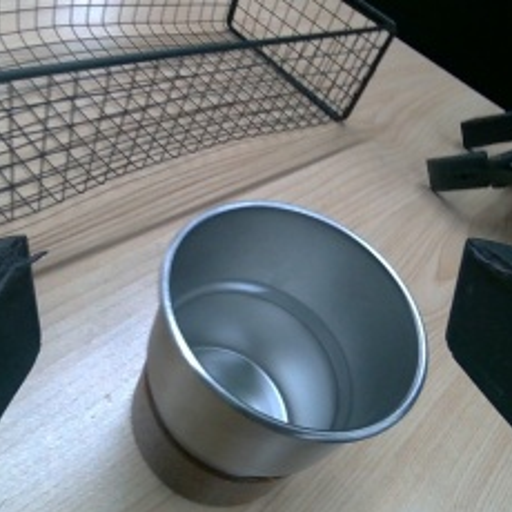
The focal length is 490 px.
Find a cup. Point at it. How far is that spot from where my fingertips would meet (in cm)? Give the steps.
Where the fingertips would meet: pixel (235, 246), depth ≈ 10.8 cm
Cup: pixel (288, 343), depth ≈ 19.6 cm
Ahead = object depth - fingertip depth = 19.6 - 10.8 = 8.8 cm
Right of the fingertips ≈ 2.5 cm
Down from the fingertips ≈ 3.6 cm
Distance = √(ahead² + right² + down²) = √(8.8² + 2.5² + 3.6²) = 9.8 cm
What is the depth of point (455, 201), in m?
0.351
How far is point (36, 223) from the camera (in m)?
0.234
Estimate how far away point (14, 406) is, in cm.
17.9
